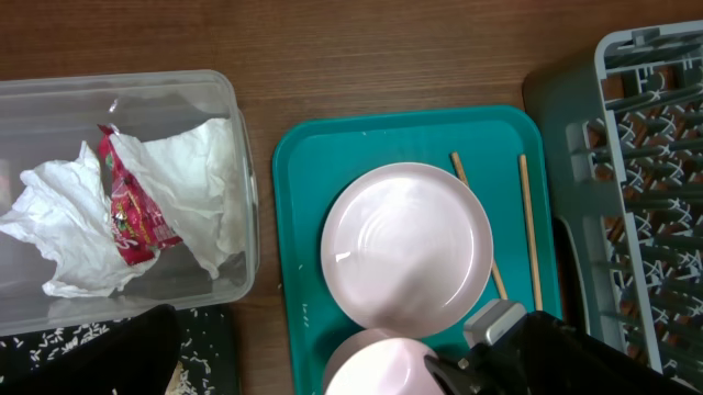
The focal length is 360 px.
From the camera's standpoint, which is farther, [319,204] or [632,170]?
[632,170]

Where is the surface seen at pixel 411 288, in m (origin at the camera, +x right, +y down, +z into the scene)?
(0.064, 0.098, 0.392)

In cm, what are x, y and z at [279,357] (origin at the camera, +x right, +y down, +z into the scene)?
(-7.9, 17.0, 38.2)

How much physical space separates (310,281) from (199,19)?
30.6 centimetres

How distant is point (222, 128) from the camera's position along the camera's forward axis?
1.195ft

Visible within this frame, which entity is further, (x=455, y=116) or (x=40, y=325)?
(x=455, y=116)

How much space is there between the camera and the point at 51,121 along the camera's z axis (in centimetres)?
34.9

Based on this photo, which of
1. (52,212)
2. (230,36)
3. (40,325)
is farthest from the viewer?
(230,36)

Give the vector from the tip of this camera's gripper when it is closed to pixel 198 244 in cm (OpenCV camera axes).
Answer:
(-14.3, 0.9, 23.6)

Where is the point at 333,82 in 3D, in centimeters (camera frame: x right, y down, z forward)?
(-2.1, -12.8, 39.5)

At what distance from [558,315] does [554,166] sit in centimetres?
17.0

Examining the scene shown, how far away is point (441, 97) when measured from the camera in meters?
0.409

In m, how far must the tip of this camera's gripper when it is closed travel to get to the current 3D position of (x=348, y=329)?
0.312

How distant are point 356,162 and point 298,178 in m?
0.066

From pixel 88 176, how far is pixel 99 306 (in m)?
0.122

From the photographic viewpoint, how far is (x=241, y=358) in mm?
378

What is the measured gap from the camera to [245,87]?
384 mm

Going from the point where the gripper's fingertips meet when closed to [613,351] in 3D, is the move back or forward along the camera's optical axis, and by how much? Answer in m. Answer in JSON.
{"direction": "back", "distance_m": 0.025}

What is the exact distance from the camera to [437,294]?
395mm

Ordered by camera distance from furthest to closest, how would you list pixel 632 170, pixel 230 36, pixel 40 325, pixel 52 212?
1. pixel 632 170
2. pixel 230 36
3. pixel 52 212
4. pixel 40 325

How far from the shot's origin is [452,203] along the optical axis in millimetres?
396

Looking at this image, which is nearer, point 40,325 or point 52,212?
point 40,325

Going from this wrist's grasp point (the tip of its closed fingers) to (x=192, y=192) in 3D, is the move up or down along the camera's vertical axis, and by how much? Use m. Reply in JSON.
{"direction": "up", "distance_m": 0.040}

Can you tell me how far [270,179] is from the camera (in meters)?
0.385

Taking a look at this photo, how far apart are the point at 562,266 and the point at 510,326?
8.98 inches

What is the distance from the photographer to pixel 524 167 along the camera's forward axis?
0.409 m

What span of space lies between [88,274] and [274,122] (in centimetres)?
22.9
